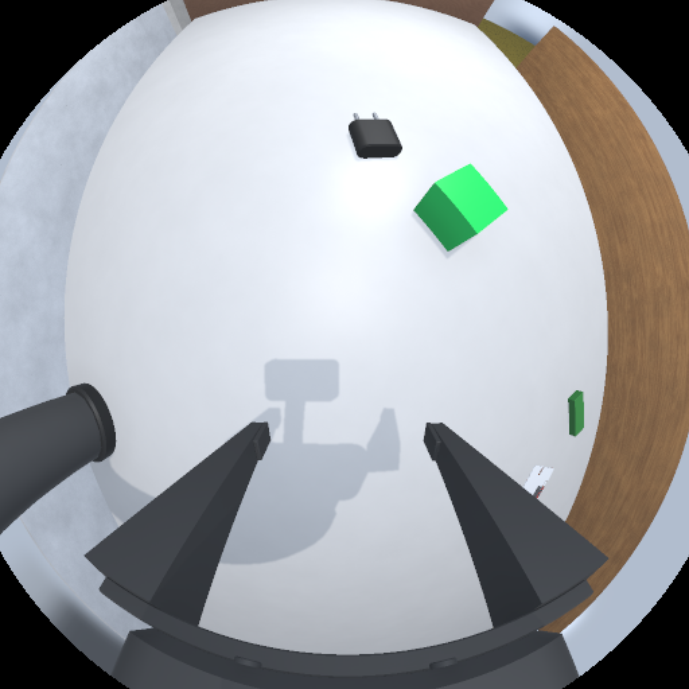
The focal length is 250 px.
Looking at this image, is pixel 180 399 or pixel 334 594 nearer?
pixel 180 399

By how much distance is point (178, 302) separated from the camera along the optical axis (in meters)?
0.174

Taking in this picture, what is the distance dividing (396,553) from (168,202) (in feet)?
1.430

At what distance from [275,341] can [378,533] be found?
8.46 inches

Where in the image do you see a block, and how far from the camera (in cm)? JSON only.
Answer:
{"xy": [576, 412], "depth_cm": 20.1}

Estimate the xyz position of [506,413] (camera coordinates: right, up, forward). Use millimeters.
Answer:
(162, -67, 203)

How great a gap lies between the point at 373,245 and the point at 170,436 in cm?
24.6

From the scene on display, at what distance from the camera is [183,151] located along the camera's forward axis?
16.3 cm

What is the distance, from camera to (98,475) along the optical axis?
0.558 ft

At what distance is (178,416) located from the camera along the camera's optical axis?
17.8 centimetres

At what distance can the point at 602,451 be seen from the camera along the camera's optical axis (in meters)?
0.314

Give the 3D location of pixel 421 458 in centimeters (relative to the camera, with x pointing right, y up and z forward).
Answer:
(6.9, -10.1, 19.7)

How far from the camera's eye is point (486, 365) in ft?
0.649

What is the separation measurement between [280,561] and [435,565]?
0.637 feet

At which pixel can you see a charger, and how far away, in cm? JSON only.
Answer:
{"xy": [374, 137], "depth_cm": 15.9}

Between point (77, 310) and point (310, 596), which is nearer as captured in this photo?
point (77, 310)

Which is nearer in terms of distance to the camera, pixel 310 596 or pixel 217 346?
pixel 217 346

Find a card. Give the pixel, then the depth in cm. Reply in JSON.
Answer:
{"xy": [537, 479], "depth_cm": 21.4}

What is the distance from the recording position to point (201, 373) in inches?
7.04

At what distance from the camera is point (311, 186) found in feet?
0.584

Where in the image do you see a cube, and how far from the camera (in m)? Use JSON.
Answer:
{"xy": [459, 206], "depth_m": 0.141}
